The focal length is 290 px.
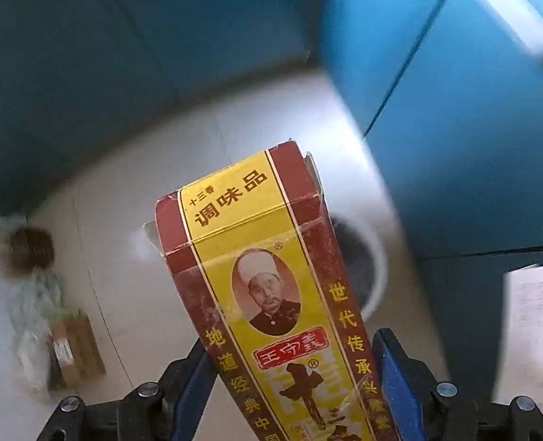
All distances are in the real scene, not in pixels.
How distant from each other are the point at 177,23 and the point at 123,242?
2.211ft

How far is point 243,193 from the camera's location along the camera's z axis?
0.10m

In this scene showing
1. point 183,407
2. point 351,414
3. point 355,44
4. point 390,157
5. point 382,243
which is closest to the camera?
point 183,407

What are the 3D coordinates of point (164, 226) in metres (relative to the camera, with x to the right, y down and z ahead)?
(-0.038, 0.001, 0.098)

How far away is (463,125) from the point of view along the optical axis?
1.004 ft

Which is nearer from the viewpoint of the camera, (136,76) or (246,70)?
(136,76)

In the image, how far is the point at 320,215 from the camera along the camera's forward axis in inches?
3.56

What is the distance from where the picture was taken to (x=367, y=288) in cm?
53.3

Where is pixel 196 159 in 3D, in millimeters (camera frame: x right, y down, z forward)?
(-242, -198, 888)

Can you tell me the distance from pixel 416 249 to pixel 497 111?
1.386ft

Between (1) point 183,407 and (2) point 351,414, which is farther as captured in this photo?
(2) point 351,414

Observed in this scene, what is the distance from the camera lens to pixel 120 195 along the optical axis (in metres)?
0.88

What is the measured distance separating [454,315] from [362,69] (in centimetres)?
55.4

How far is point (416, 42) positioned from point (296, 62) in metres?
0.61

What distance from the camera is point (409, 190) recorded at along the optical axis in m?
0.55

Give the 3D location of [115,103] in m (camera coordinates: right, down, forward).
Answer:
(-0.448, -0.347, 0.686)

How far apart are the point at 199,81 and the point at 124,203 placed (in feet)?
1.51

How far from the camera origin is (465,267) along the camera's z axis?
1.333 ft

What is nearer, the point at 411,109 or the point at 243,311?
the point at 243,311

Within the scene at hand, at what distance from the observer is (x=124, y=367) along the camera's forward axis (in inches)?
30.80

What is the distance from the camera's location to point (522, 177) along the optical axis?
22.9 centimetres

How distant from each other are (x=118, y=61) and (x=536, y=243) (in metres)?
0.86

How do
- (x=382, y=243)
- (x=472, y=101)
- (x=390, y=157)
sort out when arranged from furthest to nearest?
(x=382, y=243) → (x=390, y=157) → (x=472, y=101)
